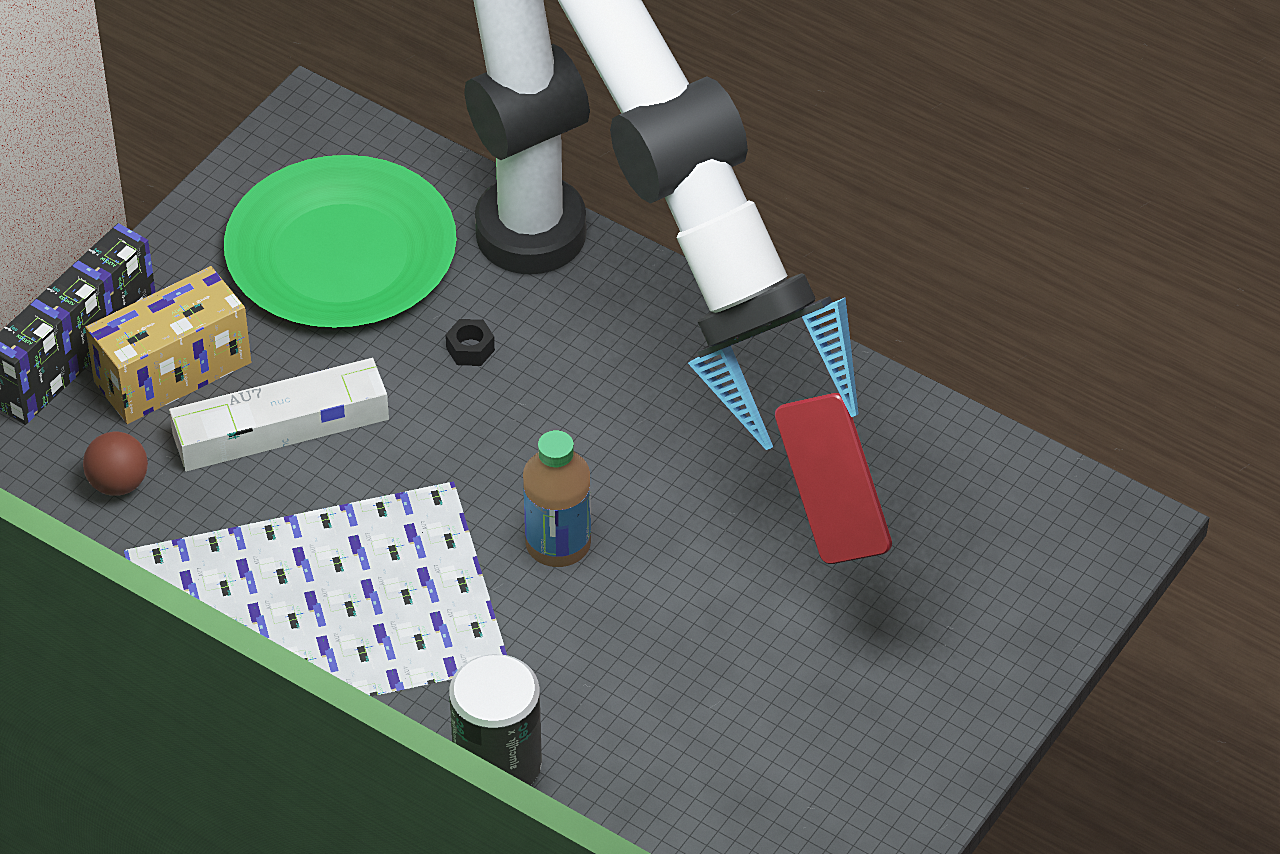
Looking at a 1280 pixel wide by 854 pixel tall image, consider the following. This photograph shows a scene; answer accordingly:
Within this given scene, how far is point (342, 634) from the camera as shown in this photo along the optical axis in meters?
3.451

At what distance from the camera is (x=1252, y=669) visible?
423.5 centimetres

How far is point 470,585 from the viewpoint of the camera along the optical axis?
3.485 metres

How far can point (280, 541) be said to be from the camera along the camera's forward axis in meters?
3.515

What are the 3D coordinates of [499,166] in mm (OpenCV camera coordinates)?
(-128, -238, 3653)

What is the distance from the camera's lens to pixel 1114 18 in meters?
4.855

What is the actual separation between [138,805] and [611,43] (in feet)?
2.528

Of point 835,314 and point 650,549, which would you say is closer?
point 835,314

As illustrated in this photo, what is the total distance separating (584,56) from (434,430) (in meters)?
1.303

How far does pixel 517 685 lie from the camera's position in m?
3.281

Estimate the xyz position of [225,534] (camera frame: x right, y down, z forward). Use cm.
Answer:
(-36.4, 9.4, 352.0)

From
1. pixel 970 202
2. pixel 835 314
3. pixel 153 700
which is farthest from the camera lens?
pixel 970 202

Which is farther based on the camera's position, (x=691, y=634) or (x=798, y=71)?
(x=798, y=71)

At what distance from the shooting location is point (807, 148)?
471.7 centimetres

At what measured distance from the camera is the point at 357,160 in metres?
3.779

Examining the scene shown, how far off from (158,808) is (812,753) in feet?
2.151

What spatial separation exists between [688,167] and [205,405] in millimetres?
548
